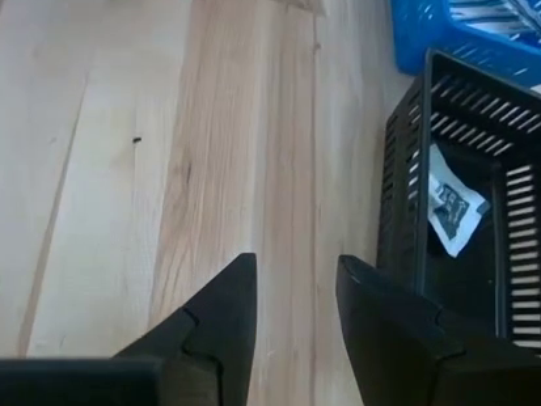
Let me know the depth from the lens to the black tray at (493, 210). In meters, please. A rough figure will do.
About 0.26 m
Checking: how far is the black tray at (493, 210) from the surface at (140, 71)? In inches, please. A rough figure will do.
About 9 in
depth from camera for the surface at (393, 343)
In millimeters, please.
About 73 mm
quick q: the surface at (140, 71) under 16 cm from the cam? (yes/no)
No
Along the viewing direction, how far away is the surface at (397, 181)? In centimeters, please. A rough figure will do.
About 22 cm
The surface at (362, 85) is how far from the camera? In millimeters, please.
About 261 mm
